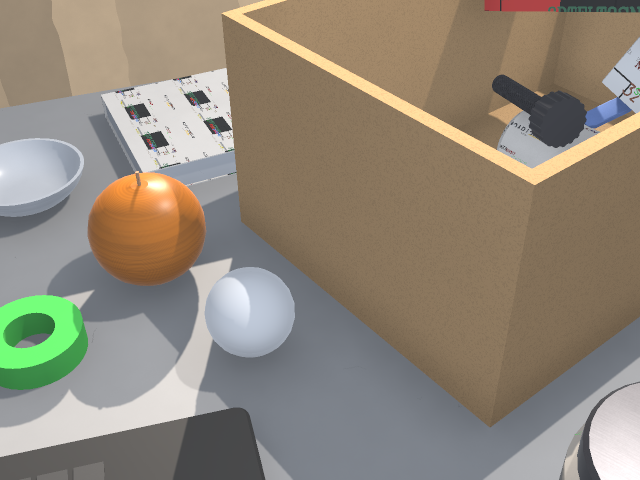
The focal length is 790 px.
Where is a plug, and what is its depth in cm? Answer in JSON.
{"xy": [606, 113], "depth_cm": 61.7}
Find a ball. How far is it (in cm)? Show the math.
Position in the image: (249, 312)
Endpoints: (218, 344), (281, 280)
Apparent size = √((281 − 218)² + (344 − 280)²) = 90 px
True size ≈ 5.5 cm
Depth = focal length × true size / apparent size = 790 × 5.5 / 90 = 48.3 cm
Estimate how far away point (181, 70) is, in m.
1.005
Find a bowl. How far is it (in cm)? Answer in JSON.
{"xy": [37, 175], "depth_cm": 67.0}
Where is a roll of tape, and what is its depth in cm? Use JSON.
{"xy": [47, 354], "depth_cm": 48.4}
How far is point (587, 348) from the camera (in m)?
0.497
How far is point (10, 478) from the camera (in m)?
0.422
